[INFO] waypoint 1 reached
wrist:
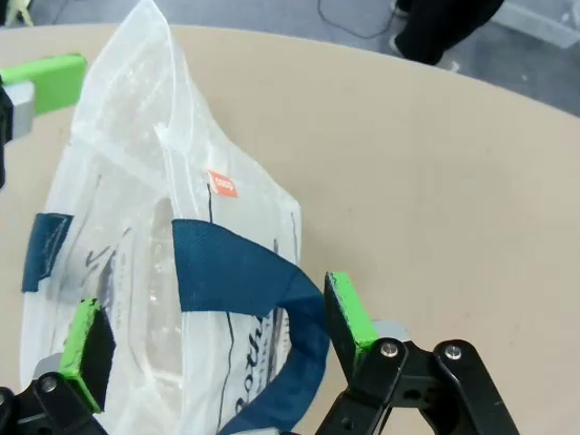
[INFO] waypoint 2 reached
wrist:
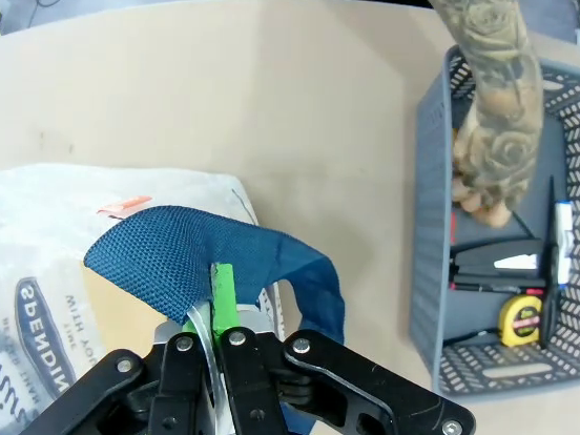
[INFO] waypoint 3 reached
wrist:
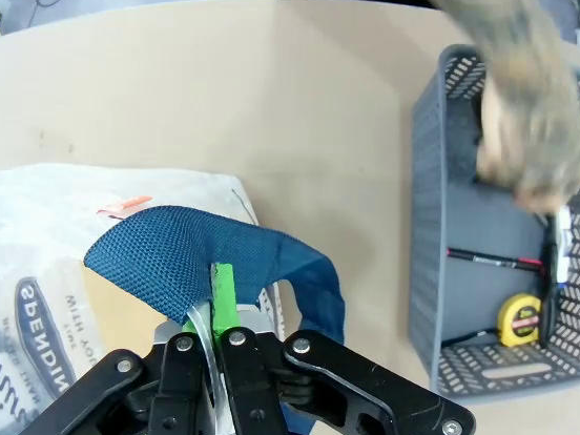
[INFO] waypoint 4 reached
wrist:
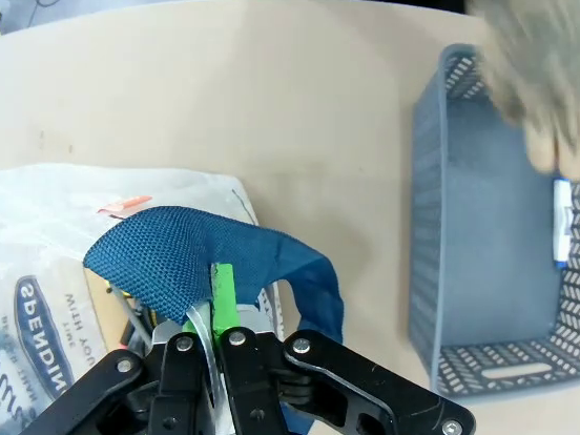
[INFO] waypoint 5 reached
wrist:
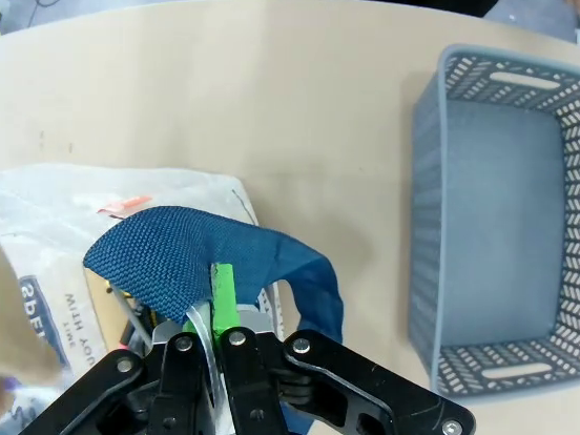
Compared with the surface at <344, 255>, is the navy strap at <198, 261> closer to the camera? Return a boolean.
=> true
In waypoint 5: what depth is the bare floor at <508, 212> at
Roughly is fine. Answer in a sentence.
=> The depth is 0.33 meters.
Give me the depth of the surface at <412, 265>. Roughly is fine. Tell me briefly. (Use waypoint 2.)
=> 0.33 meters from the camera.
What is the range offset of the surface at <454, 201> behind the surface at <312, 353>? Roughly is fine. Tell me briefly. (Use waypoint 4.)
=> 0.23 meters farther.
